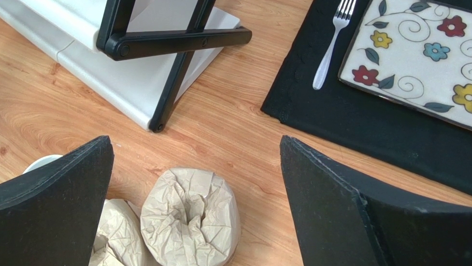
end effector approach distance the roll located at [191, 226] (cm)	2.5
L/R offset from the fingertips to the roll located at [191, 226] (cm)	0.5 left
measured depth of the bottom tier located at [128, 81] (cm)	51.0
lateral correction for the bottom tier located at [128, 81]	left
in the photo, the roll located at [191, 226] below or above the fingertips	below
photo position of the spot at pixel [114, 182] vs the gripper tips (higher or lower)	lower
